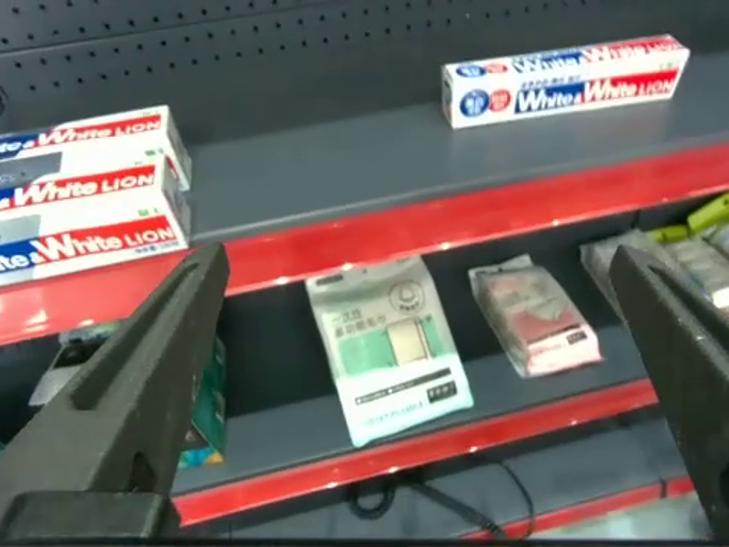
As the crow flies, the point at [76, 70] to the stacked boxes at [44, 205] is 11.8 inches.
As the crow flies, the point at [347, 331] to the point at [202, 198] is 12.1 inches.
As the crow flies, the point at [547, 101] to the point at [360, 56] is 8.7 inches.
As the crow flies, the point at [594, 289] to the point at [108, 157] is 28.1 inches.
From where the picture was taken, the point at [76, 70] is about 20.8 inches away.
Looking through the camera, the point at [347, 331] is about 25.0 inches away.
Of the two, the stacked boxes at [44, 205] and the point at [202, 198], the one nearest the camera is the stacked boxes at [44, 205].
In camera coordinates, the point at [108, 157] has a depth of 13.5 inches.
